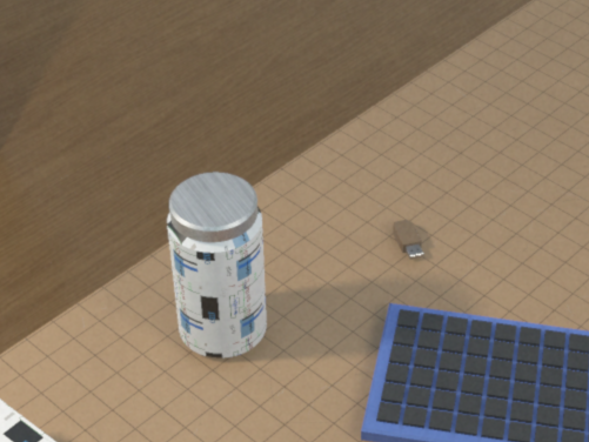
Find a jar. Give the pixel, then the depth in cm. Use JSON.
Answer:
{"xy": [218, 263], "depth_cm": 91.9}

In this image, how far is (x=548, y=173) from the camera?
3.773 ft

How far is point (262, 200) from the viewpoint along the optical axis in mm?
1128

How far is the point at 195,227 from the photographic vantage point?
0.902 m

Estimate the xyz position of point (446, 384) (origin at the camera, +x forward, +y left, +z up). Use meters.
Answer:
(0.948, -0.112, -0.121)

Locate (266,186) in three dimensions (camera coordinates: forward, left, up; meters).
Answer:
(1.142, 0.025, 0.031)

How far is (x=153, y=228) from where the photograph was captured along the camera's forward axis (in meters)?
2.157

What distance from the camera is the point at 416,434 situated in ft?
3.015

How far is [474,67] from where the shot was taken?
127.0 cm

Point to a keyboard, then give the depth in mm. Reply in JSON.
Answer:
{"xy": [580, 401], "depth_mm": 934}

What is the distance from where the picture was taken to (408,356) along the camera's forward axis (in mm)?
969

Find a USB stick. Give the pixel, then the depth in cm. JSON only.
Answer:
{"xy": [408, 239], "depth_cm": 107.4}

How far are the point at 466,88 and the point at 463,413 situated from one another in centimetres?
41.4

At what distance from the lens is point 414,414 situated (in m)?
0.929
